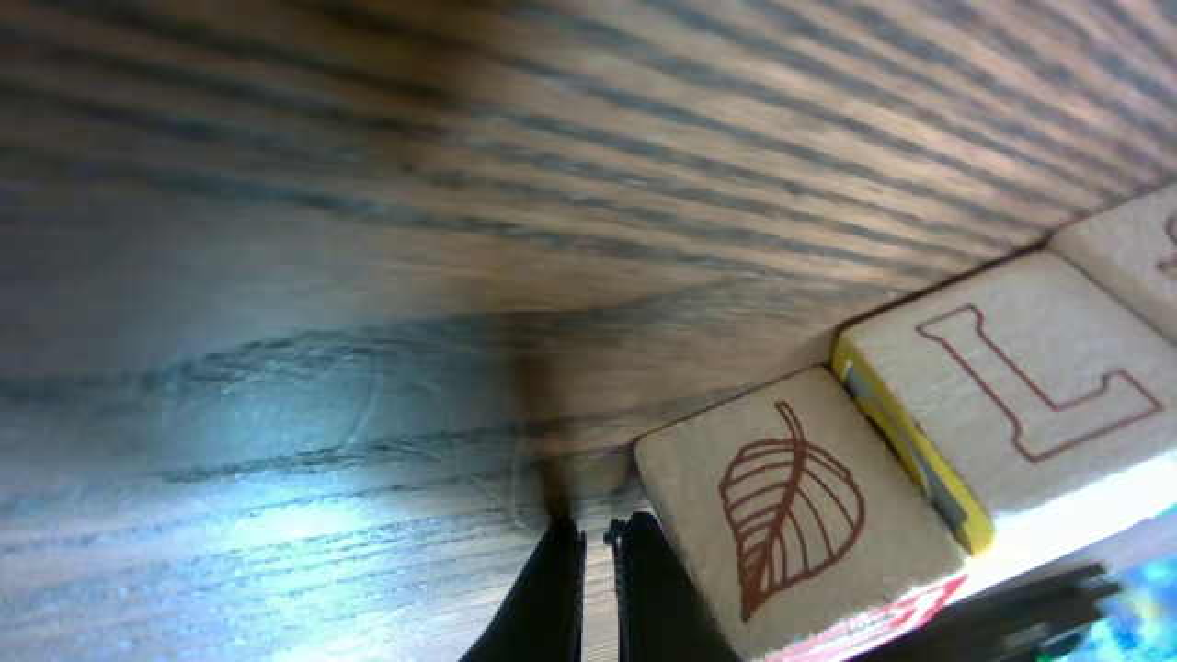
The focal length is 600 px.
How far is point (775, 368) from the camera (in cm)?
8.0
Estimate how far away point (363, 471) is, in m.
0.07
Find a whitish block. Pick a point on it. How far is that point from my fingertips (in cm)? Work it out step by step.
Where the fingertips would meet: pixel (585, 544), depth: about 9.5 cm
Whitish block: pixel (822, 554), depth: about 6.7 cm
Forward = object depth - fingertip depth = 6.7 - 9.5 = -2.8 cm
Right of the fingertips: about 2.7 cm
Down from the fingertips: about -0.9 cm
Total distance = sqrt(forward^2 + right^2 + down^2) = sqrt((-2.8)^2 + 2.7^2 + (-0.9)^2) = 4.0 cm
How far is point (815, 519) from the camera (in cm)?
7.0
